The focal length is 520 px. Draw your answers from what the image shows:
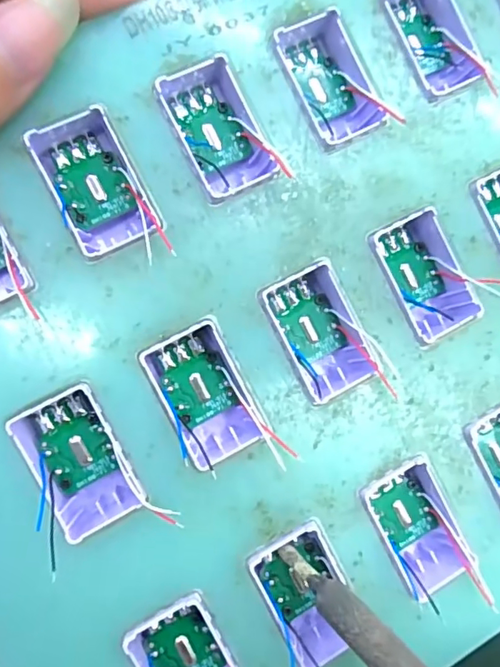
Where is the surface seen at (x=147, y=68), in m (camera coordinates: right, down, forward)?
(-0.024, -0.063, 0.122)

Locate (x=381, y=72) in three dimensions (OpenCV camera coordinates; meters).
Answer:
(0.034, -0.067, 0.133)

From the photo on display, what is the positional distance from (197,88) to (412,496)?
0.121 m

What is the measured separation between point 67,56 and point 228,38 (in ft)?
0.126

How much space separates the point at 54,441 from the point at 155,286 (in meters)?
0.044

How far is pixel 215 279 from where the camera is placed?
0.123 meters

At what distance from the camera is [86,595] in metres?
0.114

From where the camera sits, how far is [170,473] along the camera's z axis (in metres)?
0.119

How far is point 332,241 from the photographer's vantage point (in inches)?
5.06

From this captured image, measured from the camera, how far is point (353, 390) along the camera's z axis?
128 mm

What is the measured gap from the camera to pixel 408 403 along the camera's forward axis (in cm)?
13.1

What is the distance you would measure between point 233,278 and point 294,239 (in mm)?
18

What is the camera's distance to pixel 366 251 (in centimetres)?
13.0

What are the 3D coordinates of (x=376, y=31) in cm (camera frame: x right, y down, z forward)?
(3.2, -7.8, 13.3)

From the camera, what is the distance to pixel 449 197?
135 mm

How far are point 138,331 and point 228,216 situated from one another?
0.116 ft

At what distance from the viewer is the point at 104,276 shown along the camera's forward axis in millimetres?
118

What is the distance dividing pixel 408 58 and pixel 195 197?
0.222 ft
